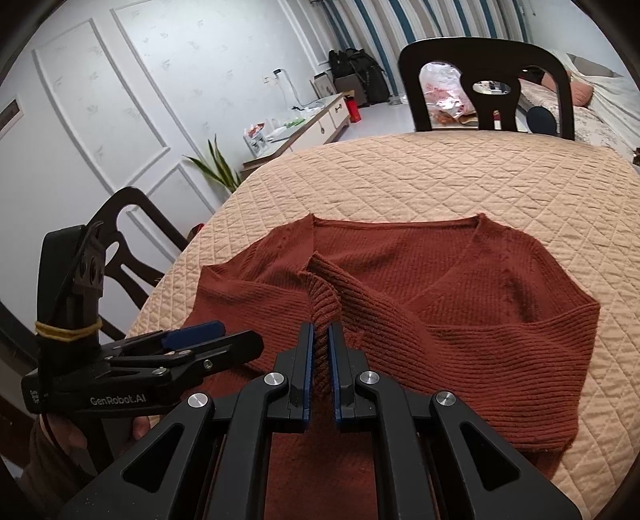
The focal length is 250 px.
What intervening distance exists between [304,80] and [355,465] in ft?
10.59

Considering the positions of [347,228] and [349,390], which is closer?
[349,390]

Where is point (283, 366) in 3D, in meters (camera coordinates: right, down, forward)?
(-0.013, 0.038, 0.089)

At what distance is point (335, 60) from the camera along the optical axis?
2.66 meters

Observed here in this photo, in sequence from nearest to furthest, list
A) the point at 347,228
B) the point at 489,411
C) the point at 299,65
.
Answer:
the point at 489,411 → the point at 347,228 → the point at 299,65

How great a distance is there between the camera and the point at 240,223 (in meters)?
0.38

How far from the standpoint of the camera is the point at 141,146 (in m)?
1.04

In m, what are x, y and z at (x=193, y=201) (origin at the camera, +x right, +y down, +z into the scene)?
(-0.820, -0.437, 1.432)

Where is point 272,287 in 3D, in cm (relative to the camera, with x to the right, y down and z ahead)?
(-4.3, 1.8, 23.0)

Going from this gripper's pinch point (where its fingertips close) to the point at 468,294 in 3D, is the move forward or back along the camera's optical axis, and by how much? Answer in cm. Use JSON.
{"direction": "forward", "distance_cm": 2.7}

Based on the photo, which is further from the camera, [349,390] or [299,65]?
[299,65]

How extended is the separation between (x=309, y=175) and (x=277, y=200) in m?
0.07

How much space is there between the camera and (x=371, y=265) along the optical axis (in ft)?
0.70

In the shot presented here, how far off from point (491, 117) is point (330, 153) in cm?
36.0

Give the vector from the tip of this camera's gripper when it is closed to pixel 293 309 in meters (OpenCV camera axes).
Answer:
(-0.022, -0.001, 0.077)

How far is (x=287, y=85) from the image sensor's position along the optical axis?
203.1 cm

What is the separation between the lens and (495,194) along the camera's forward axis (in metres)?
0.21

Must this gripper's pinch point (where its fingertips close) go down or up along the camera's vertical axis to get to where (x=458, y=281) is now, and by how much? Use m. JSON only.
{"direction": "up", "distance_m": 0.026}

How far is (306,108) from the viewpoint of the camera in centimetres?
205.9

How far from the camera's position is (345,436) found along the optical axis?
5.00 inches

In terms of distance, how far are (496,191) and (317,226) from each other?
0.22m

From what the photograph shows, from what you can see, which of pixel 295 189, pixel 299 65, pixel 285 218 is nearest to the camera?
pixel 285 218

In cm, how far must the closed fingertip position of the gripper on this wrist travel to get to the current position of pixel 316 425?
6.5

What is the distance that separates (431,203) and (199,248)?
0.36m

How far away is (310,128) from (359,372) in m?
2.21

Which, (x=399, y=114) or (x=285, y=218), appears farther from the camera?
(x=399, y=114)

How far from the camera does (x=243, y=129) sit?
168.7 cm
